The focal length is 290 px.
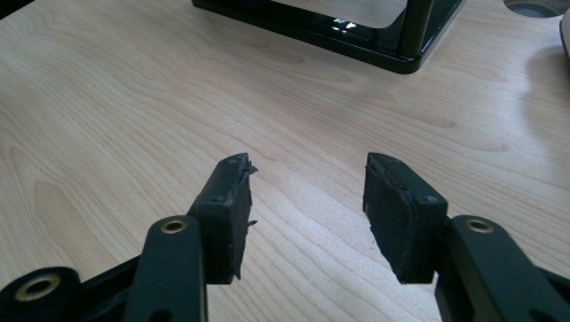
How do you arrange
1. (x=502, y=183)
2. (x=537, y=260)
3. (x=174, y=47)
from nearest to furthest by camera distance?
1. (x=537, y=260)
2. (x=502, y=183)
3. (x=174, y=47)

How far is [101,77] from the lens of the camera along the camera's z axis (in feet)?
0.972

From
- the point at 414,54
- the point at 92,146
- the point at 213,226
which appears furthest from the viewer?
the point at 92,146

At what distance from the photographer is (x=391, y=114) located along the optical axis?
215mm

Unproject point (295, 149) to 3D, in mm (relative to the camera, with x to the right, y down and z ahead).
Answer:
(8, -8, 212)

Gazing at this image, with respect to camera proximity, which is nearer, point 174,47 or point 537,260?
point 537,260

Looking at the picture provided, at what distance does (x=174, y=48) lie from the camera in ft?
0.987

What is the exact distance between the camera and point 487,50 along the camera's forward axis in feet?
0.764

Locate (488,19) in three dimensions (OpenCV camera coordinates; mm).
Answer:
(177, -123, 251)

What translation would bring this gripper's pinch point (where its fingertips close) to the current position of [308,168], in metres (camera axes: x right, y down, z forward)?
(0.008, -0.001, 0.090)

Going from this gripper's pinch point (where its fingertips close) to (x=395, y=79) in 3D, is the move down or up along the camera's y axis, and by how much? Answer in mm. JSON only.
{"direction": "up", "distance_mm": 71}

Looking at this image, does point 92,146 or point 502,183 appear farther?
point 92,146

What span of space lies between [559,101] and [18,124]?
45.1 cm

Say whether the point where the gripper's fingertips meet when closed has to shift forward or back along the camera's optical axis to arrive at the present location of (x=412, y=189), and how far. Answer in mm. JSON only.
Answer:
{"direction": "back", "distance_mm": 36}

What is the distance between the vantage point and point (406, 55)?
22.5 cm

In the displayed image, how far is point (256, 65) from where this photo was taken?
0.267 metres

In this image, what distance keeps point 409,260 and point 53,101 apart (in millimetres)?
348

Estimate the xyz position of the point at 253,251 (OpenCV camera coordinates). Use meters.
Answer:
(-0.019, 0.055, 0.178)

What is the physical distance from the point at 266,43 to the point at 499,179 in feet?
0.721

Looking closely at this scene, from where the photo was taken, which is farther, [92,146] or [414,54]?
[92,146]

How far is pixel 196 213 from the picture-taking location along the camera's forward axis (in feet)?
0.231

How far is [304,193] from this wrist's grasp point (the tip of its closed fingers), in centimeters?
8.2

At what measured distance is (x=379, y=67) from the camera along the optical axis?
241mm

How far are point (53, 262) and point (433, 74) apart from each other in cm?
30.7

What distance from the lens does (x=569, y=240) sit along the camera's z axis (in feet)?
0.506

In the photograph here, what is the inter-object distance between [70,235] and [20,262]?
3.5 centimetres

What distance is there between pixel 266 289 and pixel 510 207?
148mm
